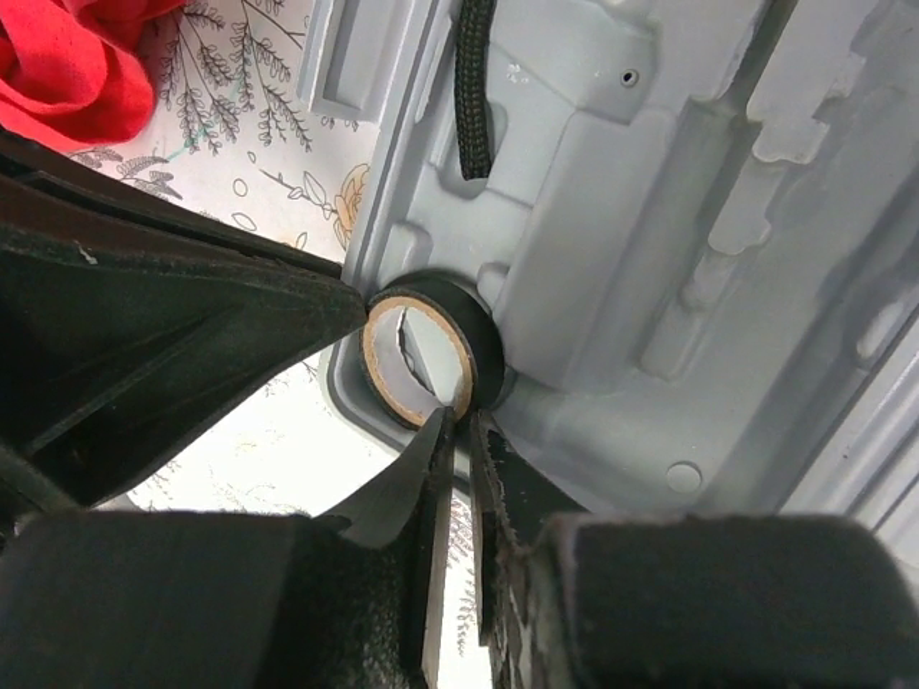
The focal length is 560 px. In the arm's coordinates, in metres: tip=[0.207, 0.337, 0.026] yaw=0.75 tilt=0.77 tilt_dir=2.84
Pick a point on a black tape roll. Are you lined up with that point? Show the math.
Black tape roll: at (441, 300)
Spot straight below the gripper: (478, 410)
Error right in the image ≈ -0.003 m
Error up in the image ≈ 0.032 m
Image right, in the arm's axes = (cos(yaw), sin(yaw)) = (cos(0.75), sin(0.75)) = (0.732, 0.682)
Image up, in the arm's axes = (-sin(yaw), cos(yaw)) = (-0.682, 0.732)
Move = error right · image right + error up · image up = -0.003 · (0.732, 0.682) + 0.032 · (-0.682, 0.732) = (-0.024, 0.021) m
Goal = tip + move = (0.207, 0.337) + (-0.024, 0.021) = (0.183, 0.358) m
Length of the move = √((-0.024)² + 0.021²) = 0.032 m
Lined up (within 0.02 m)? 0.032 ≥ 0.02, so no
